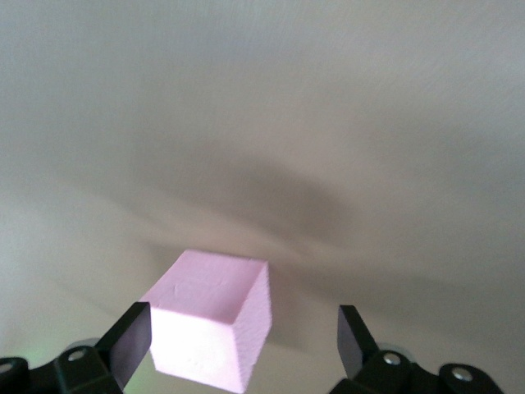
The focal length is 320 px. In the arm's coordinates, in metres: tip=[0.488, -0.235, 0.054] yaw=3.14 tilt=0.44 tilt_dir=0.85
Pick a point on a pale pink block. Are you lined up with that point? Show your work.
Pale pink block: pixel (210, 301)
Going straight down, the gripper lands at: (275, 258)
Offset right in the picture ≈ -0.028 m
Offset up in the picture ≈ -0.008 m
Picture right, in the arm's axes = (cos(yaw), sin(yaw)) = (cos(3.14), sin(3.14)) = (-1.000, 0.002)
Picture up, in the arm's axes = (-sin(yaw), cos(yaw)) = (-0.002, -1.000)
Move = offset right × picture right + offset up × picture up = -0.028 × (-1.000, 0.002) + (-0.008) × (-0.002, -1.000) = (0.028, 0.008) m
Goal = tip + move = (0.488, -0.235) + (0.028, 0.008) = (0.516, -0.227) m
Length of the move = √(0.028² + 0.008²) = 0.029 m
Lined up (within 0.02 m)? 0.029 ≥ 0.02, so no
